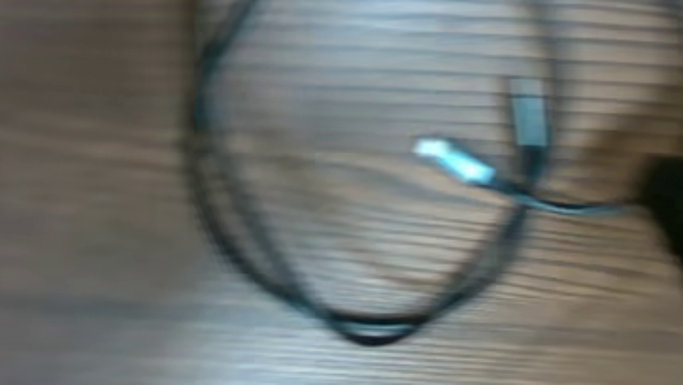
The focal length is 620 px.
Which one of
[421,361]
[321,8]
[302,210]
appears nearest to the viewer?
[321,8]

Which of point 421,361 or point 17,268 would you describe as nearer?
point 17,268

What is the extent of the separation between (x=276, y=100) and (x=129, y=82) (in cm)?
5.2

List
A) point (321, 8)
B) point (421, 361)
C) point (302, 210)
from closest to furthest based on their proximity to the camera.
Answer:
point (321, 8) → point (302, 210) → point (421, 361)

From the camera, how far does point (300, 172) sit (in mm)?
258

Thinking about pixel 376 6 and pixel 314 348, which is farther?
pixel 314 348

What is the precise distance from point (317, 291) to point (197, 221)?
0.06 m

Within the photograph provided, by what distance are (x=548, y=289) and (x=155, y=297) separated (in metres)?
0.18

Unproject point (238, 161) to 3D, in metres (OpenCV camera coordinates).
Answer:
(-0.039, -0.012, 0.254)

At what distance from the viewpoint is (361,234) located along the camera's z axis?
0.877 feet

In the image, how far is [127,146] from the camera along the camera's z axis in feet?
0.82

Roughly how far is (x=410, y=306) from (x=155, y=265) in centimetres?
11.0

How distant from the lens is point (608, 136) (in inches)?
10.45

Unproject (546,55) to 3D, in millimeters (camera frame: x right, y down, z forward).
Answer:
(86, -58, 253)

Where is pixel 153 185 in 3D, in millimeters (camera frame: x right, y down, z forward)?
(-72, -2, 254)

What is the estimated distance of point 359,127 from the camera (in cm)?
25.5

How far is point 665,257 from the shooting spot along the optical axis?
0.29m

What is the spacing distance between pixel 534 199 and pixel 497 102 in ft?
0.15

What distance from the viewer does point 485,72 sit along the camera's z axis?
253 millimetres

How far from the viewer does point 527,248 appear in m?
0.28

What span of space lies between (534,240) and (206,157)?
148 millimetres

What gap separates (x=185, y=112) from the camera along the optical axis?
247mm
